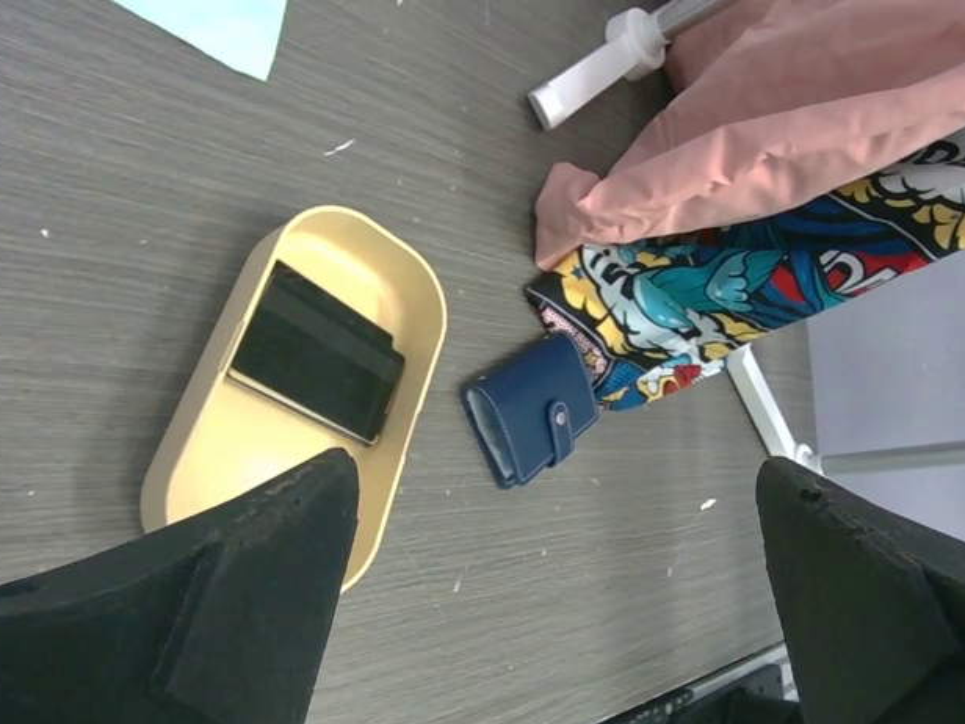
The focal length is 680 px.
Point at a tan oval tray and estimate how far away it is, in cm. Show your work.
Pixel: (235, 439)
Opposite edges: (201, 355), (415, 422)
Span in pixels = √((415 − 201)² + (422 − 355)²) = 224 px
Actual span ≈ 10.6 cm
Depth = focal length × actual span / span in pixels = 680 × 10.6 / 224 = 32.2 cm
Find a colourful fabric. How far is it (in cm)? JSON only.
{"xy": [660, 301], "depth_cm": 54.5}
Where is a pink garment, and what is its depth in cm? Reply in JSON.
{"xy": [826, 82], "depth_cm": 40.2}
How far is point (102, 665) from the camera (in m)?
0.066
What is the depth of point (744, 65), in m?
0.437
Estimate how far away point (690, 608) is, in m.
0.603
